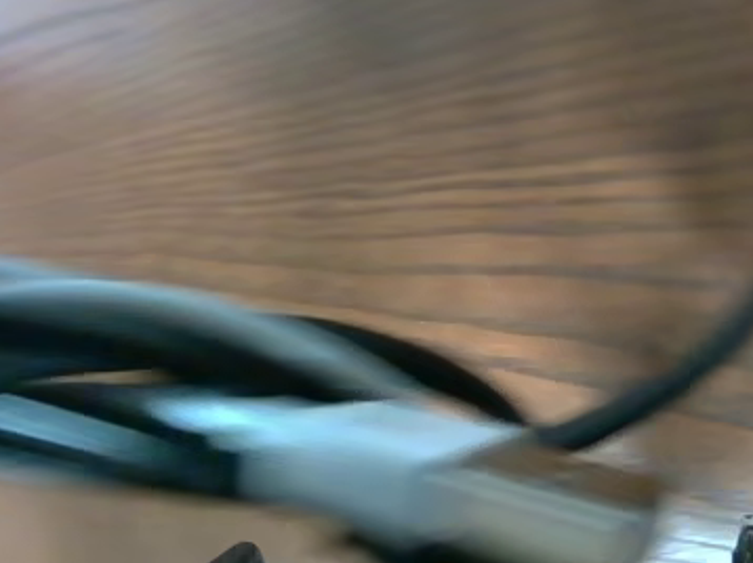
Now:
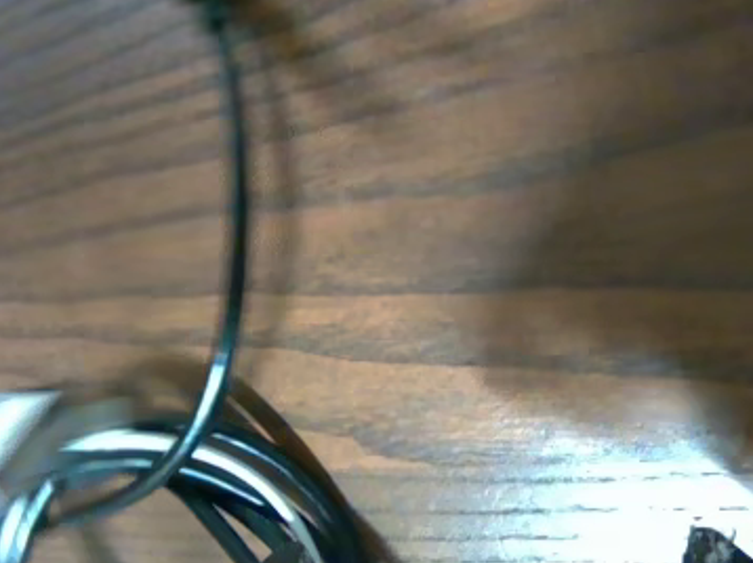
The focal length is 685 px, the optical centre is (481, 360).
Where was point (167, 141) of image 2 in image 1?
[534, 215]
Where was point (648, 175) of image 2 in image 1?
out of view
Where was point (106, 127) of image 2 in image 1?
[482, 196]
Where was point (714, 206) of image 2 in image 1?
out of view
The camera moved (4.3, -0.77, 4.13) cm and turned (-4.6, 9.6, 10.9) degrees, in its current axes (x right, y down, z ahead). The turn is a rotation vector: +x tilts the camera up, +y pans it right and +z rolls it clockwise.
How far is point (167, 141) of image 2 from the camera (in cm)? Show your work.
In image 1: (534, 215)
Lens distortion: small
Without the rotation = (534, 215) rotated by (4.6, -9.6, -10.9) degrees = (385, 159)
Parallax in x = 385 - 167 = 218 px
Pixels from centre = 385 - 481 = -96 px
Depth = (focal length * move right - pixels from centre * move ahead) / parallax = (685 * 4.3 - (-96) * 4.13) / 218 = (2945.5 - (-396.48)) / 218 = 3341.98 / 218 = 15.3 cm
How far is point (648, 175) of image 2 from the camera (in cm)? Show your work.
In image 1: out of view, so can't triangulate
Depth ~ 10.9 cm
